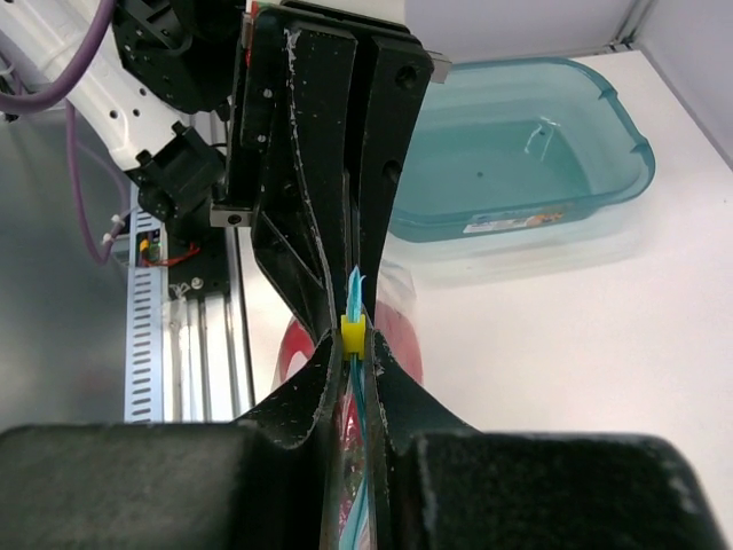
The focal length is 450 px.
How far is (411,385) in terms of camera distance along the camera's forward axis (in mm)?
98

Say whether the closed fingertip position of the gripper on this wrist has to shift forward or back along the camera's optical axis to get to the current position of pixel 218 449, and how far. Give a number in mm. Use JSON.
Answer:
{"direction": "back", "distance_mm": 116}

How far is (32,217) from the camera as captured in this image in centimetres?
56.6

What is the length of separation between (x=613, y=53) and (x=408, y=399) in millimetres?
905

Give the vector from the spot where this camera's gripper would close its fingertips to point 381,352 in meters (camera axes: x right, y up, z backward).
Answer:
(0.008, 0.000, 0.027)

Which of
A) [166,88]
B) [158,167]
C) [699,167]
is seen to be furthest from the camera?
[699,167]

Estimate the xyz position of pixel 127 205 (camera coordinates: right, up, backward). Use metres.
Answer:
(-0.312, 0.095, -0.582)

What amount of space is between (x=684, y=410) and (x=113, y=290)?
0.654 meters

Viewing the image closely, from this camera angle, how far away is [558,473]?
3.2 cm

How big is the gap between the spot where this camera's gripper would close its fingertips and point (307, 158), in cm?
6.3

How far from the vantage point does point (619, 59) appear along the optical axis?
0.759 meters

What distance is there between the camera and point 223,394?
0.470 metres

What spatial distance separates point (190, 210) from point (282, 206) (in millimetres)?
330

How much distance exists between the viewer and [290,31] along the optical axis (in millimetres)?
138

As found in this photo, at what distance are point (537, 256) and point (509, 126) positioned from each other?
0.732ft

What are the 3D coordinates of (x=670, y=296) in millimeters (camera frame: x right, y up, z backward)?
(373, -21, -545)

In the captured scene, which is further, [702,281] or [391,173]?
[702,281]

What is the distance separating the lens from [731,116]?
0.655 m

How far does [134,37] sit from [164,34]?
0.072 ft

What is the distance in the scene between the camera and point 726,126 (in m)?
0.662

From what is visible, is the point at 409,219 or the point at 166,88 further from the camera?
the point at 409,219

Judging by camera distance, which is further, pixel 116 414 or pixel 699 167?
pixel 699 167

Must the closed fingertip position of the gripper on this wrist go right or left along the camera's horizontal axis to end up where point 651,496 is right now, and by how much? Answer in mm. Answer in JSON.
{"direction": "right", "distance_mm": 24}

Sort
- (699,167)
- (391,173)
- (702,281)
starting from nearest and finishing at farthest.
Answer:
(391,173) → (702,281) → (699,167)

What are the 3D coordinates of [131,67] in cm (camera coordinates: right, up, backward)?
(-14.3, 12.9, -26.9)

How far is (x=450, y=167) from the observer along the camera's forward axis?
2.055 feet

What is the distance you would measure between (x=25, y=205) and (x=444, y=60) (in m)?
0.616
